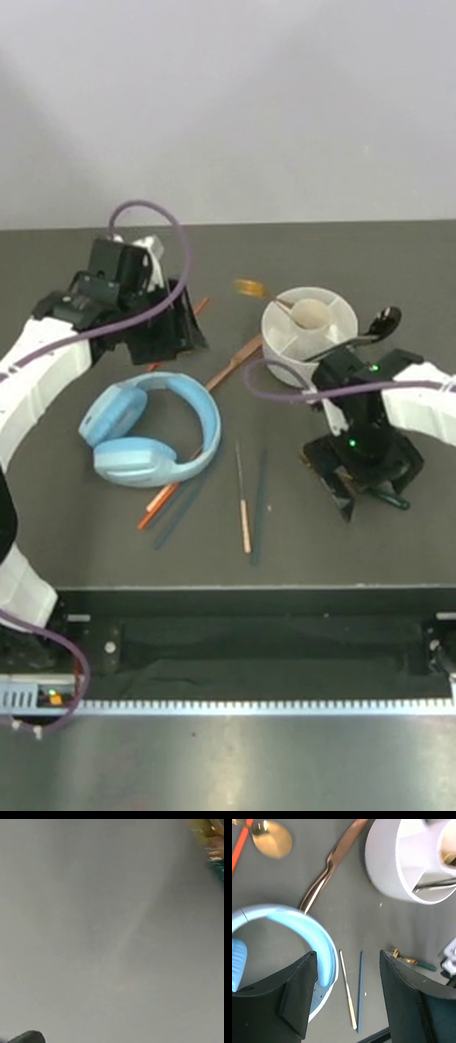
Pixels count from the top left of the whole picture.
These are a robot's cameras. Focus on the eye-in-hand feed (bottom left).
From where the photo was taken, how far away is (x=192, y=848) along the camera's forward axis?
136mm

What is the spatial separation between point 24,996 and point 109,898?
0.07m

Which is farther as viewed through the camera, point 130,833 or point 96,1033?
point 96,1033

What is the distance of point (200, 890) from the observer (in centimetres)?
14.7

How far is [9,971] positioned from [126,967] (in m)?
0.05

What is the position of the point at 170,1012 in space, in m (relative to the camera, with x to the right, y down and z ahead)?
(0.026, 0.036, 0.198)

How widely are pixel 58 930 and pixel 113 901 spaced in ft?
0.09

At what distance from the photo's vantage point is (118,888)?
0.499ft

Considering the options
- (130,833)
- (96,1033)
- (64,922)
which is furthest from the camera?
(96,1033)

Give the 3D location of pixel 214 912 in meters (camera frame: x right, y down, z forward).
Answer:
(0.035, -0.006, 0.153)

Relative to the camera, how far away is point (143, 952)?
0.567ft

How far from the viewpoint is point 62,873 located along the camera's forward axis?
152 millimetres

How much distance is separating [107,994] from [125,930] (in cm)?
4.1

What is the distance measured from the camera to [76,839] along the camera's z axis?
14.1 cm

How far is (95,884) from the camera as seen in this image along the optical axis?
0.15m

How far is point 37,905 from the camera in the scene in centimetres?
16.3

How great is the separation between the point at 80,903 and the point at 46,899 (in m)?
0.01

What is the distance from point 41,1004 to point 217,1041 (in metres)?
0.09

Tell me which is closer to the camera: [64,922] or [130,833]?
[130,833]

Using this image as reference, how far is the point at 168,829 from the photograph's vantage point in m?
0.13

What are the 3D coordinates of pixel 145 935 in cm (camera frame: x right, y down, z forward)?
(1.3, 0.2, 16.6)

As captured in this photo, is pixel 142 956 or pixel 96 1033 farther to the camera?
pixel 96 1033

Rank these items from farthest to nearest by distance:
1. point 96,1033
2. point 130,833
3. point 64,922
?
point 96,1033 → point 64,922 → point 130,833
